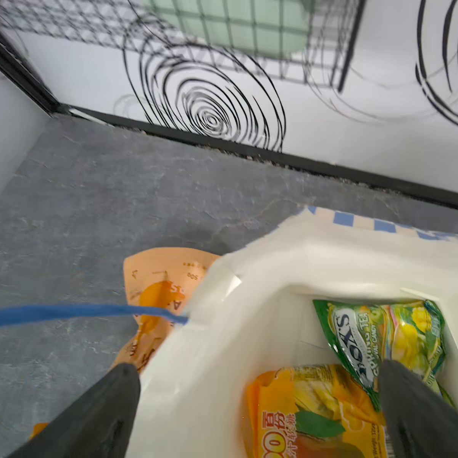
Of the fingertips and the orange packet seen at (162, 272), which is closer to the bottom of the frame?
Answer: The fingertips
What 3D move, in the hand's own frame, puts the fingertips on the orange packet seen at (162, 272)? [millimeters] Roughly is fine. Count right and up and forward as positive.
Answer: (-126, -122, 228)
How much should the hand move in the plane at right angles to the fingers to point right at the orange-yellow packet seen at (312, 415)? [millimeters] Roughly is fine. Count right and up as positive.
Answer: (62, -206)
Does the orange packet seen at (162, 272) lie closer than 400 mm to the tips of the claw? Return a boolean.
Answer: True
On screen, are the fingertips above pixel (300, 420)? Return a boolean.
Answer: True
